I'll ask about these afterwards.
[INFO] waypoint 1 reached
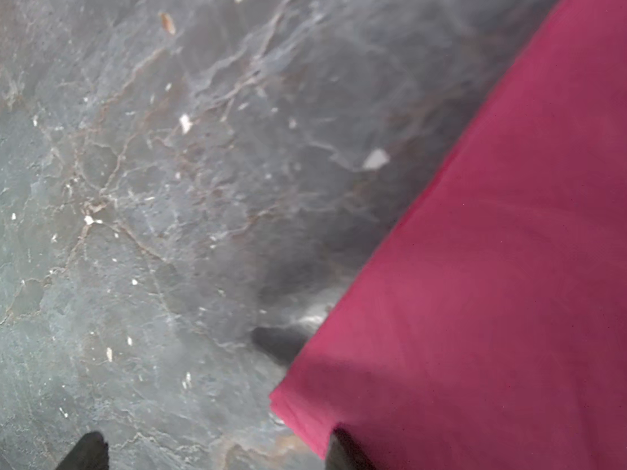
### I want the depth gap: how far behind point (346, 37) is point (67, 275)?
2.7 in

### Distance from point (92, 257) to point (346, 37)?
4.6 in

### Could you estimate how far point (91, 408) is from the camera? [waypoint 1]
6.3 in

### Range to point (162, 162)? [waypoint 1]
4.2 in

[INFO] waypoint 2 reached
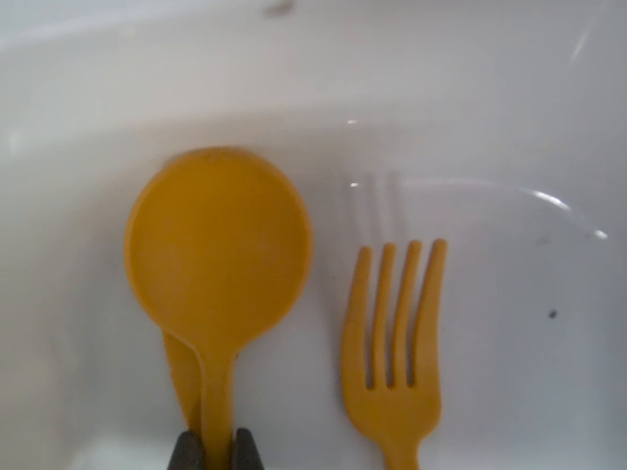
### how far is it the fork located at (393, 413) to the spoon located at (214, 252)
2.3 in

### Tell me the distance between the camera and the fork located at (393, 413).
4.0 in

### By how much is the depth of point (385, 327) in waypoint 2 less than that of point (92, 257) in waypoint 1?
1.4 in

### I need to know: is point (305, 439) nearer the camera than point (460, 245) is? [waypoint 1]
Nope

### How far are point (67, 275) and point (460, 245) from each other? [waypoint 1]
5.9 in

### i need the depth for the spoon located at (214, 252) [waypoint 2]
3.3 in

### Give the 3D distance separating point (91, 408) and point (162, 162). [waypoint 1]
5.0 in

